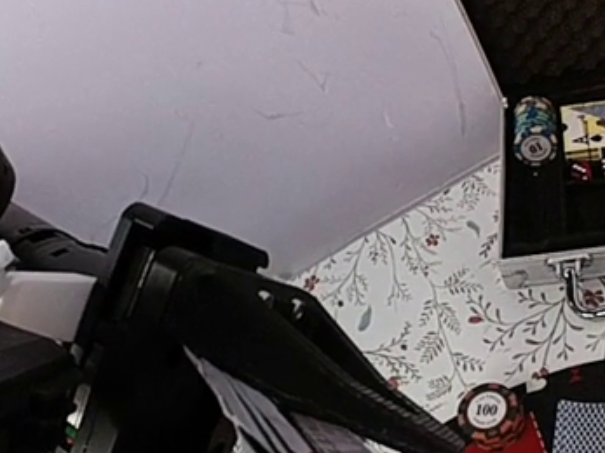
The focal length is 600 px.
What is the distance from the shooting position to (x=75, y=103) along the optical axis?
0.508 m

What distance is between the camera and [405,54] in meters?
0.548

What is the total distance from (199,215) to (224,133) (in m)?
0.093

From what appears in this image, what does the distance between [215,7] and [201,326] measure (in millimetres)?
413

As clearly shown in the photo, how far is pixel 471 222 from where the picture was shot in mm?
515

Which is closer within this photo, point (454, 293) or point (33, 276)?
point (33, 276)

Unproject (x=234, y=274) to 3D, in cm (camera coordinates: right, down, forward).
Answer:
(-1.7, 1.2, 14.6)

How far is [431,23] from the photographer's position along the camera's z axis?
0.533 m

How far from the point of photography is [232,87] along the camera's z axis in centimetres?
53.4

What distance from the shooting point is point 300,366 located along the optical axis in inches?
5.31

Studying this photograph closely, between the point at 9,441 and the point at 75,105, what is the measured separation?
0.466m

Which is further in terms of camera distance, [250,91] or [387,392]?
[250,91]

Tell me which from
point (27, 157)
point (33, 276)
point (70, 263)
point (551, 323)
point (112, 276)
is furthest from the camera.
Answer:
point (27, 157)

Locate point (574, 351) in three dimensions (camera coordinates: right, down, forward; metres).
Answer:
(0.190, 0.085, 0.379)

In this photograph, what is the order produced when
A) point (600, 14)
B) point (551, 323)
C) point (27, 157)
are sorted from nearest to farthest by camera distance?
point (551, 323) < point (600, 14) < point (27, 157)

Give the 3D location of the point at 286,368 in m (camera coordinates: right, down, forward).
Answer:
(-0.004, 0.033, 0.135)

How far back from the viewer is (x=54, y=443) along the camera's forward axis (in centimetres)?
11.1

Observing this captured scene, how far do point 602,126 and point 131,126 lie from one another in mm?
423

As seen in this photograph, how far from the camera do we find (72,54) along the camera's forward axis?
1.580 ft

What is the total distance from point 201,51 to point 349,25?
0.135 meters

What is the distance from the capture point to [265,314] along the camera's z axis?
0.138 meters

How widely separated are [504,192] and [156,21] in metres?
0.329
